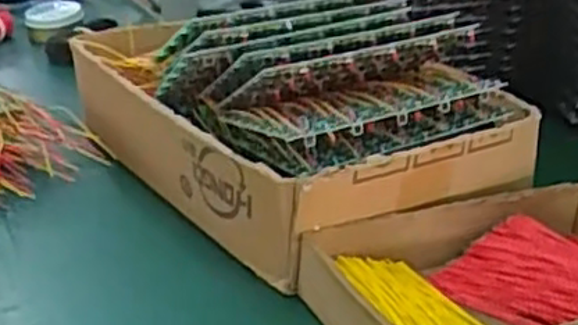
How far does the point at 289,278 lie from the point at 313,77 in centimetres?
14.2

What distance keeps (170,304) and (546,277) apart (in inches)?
9.27

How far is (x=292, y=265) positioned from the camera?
1.744ft

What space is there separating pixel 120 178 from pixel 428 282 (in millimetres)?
296

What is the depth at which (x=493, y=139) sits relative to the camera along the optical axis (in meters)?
0.579

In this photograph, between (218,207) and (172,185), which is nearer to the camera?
(218,207)

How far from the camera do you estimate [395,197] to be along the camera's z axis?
1.787 ft

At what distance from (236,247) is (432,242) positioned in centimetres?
13.1

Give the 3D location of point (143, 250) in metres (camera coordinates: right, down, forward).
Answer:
(-0.101, 0.062, 0.601)

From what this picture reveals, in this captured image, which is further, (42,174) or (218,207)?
(42,174)

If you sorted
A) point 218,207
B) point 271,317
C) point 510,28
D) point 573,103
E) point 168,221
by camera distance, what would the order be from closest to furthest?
point 271,317
point 218,207
point 168,221
point 573,103
point 510,28

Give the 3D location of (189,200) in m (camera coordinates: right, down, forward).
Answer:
(-0.072, 0.028, 0.624)

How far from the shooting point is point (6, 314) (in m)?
0.529

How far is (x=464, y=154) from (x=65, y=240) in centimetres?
28.8

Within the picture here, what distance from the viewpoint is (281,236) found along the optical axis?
52.9 cm

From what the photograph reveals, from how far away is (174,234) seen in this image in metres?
0.634

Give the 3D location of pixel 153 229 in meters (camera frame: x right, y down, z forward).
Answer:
(-0.099, 0.050, 0.635)

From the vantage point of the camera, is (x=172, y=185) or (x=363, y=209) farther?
(x=172, y=185)

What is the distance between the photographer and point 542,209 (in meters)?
0.594

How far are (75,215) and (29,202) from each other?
0.041 m

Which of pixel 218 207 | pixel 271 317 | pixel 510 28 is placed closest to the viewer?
pixel 271 317

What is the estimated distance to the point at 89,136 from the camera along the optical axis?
2.420ft

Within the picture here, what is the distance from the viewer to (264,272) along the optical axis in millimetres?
552
